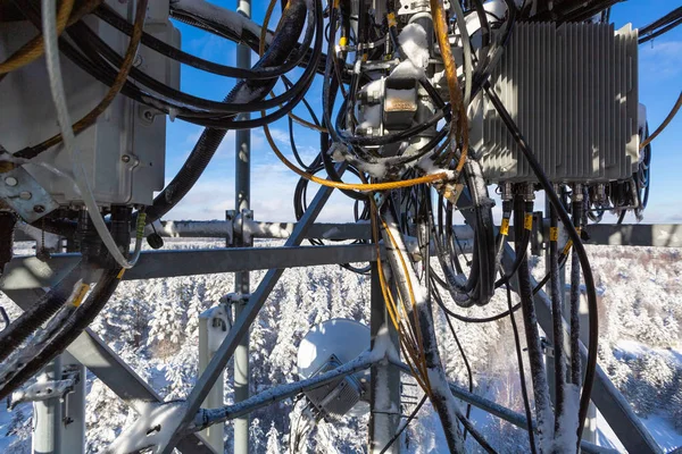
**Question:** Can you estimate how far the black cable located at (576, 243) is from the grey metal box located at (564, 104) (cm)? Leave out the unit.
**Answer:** 32.3

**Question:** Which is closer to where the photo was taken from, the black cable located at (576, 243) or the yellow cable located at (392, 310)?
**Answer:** black cable

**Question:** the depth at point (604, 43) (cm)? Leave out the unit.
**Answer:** 98.8

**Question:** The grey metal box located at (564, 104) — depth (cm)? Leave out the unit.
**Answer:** 99.5

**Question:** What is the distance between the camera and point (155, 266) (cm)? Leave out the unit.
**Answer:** 86.8

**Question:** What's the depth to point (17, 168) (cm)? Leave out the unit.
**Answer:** 63.7

